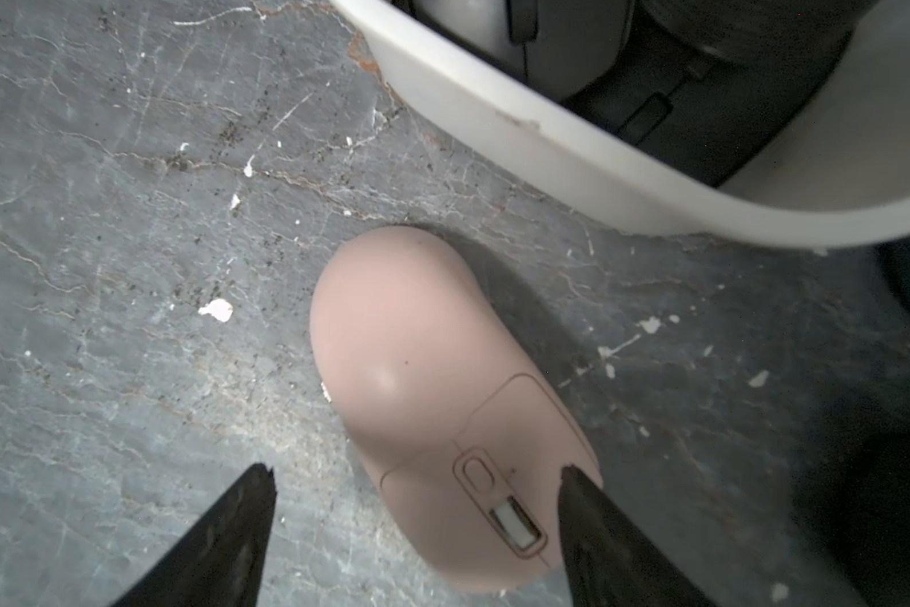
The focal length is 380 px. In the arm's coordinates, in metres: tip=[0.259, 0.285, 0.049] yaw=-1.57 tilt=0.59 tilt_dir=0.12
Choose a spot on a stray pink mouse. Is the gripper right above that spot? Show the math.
Stray pink mouse: pixel (414, 383)
Spot straight below the gripper: (423, 472)
Error right in the picture ≈ -0.003 m
Error up in the picture ≈ 0.021 m
Picture right, in the arm's axes = (cos(yaw), sin(yaw)) = (cos(-1.57), sin(-1.57)) = (0.001, -1.000)
Picture up, in the arm's axes = (-sin(yaw), cos(yaw)) = (1.000, 0.001)
Move = error right · picture right + error up · picture up = -0.003 · (0.001, -1.000) + 0.021 · (1.000, 0.001) = (0.021, 0.003) m
Target = tip + move = (0.259, 0.285) + (0.021, 0.003) = (0.280, 0.288) m
Length of the move = √(0.021² + 0.003²) = 0.021 m
Lined up (within 0.02 m)? 0.021 ≥ 0.02, so no
